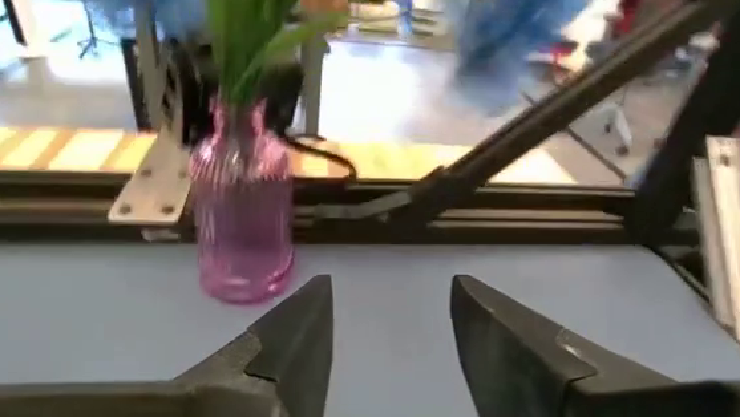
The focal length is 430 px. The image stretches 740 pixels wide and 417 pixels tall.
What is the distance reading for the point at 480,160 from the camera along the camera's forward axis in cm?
32.3

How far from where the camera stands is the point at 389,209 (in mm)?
341

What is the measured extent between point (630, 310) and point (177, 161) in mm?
381

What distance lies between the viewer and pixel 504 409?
7.7 centimetres

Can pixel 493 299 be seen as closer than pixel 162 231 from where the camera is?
Yes

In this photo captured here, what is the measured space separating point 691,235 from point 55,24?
386.3cm

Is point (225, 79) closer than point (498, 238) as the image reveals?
Yes

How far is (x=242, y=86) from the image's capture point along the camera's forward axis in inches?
9.22

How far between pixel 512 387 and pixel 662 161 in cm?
37.0

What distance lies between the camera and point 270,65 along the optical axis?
0.806ft

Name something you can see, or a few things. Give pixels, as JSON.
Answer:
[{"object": "pink glass vase", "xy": [243, 225]}]

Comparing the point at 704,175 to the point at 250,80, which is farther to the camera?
the point at 704,175

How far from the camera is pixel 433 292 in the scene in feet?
1.023

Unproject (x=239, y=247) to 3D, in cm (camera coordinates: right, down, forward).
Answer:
(-8.3, 2.5, 26.9)

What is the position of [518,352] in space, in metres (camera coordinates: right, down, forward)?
(0.025, 0.024, 0.071)

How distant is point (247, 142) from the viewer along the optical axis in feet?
0.817

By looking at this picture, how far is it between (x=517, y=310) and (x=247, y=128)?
0.203 meters

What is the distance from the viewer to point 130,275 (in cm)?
28.8
